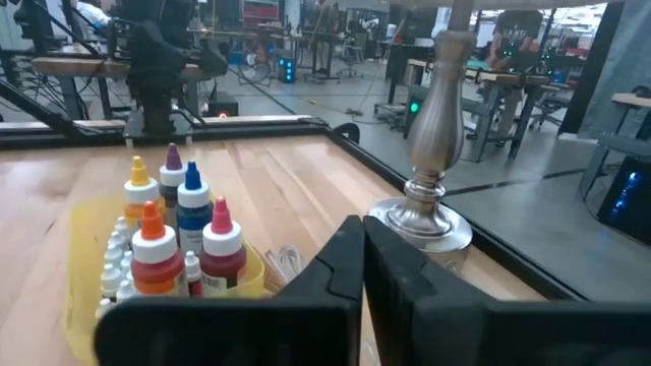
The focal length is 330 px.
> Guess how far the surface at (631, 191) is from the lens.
Around 283.9 cm
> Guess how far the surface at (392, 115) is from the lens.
Around 483.3 cm
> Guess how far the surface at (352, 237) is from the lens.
Around 8.9 cm
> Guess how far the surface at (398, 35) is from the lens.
Around 504.8 cm
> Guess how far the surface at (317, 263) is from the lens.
Around 7.3 cm
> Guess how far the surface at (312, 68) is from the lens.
Around 574.8 cm
